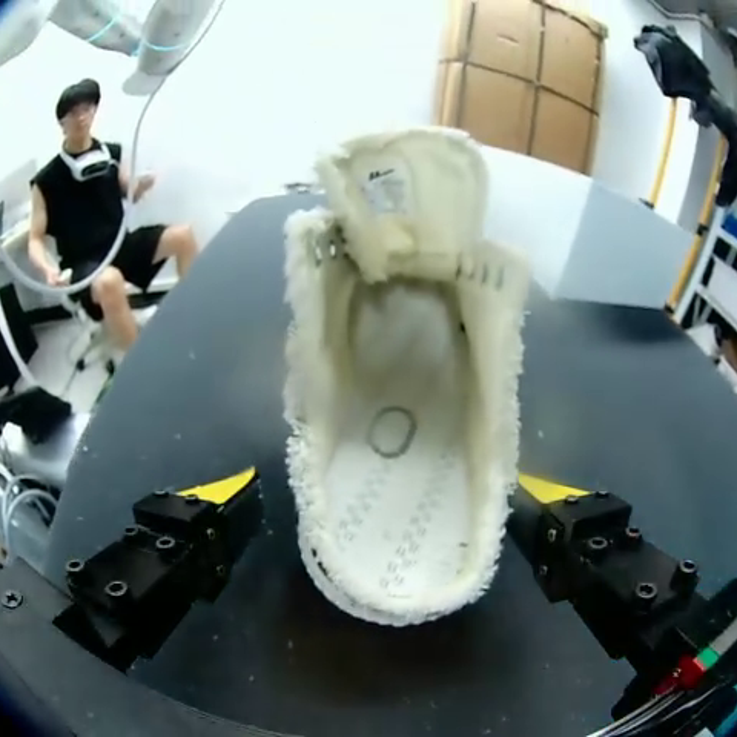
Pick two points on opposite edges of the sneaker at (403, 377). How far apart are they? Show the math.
Physical span ≈ 7.9 cm
Endpoints: (287, 377), (518, 377)
Span in the image = 518 - 287 = 231 px
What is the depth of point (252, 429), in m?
0.159
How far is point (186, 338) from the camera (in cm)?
20.8
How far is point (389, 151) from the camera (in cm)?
13.9
